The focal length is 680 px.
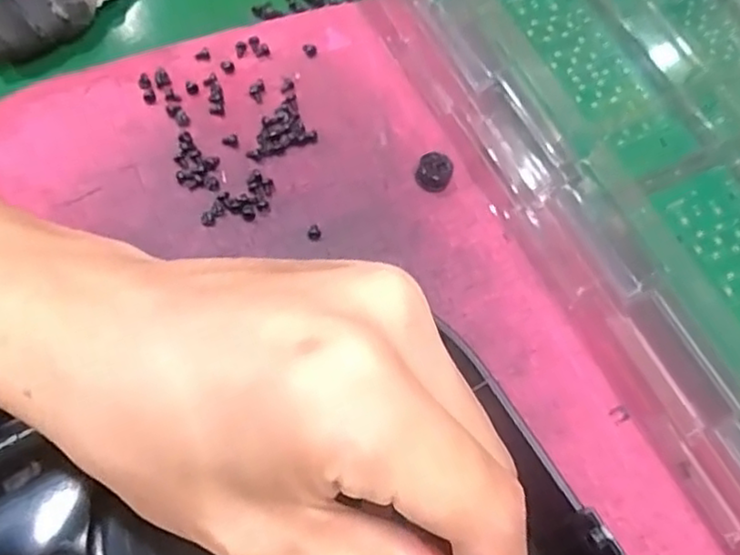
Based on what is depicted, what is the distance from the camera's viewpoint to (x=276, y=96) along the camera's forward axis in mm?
296

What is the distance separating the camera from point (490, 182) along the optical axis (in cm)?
29.3

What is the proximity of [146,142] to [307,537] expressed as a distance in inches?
7.51

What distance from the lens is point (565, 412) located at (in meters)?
0.254

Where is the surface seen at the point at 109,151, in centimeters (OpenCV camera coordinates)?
(-10.4, -5.1, 27.3)

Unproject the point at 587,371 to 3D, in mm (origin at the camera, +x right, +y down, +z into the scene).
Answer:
(84, 36, 262)

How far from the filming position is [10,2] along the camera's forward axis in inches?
11.48

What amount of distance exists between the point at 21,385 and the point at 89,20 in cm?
21.4

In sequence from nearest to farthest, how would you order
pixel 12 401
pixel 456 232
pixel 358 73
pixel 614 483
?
1. pixel 12 401
2. pixel 614 483
3. pixel 456 232
4. pixel 358 73

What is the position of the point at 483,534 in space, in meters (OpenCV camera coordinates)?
(0.022, 0.049, 0.131)

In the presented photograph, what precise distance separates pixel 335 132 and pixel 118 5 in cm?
12.8

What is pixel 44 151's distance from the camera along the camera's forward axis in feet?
0.882

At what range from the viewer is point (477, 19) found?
0.298 metres

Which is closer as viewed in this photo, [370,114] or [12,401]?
[12,401]

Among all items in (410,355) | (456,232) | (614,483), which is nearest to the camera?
(410,355)

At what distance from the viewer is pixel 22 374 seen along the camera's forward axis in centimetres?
15.0

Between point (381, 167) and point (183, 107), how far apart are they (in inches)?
3.48

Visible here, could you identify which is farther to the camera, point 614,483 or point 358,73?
point 358,73

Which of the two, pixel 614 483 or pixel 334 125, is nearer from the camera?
pixel 614 483

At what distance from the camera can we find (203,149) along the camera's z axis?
0.279 m

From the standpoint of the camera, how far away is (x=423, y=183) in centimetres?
28.8

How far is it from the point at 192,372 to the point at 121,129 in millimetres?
181

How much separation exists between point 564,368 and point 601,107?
11.2 centimetres
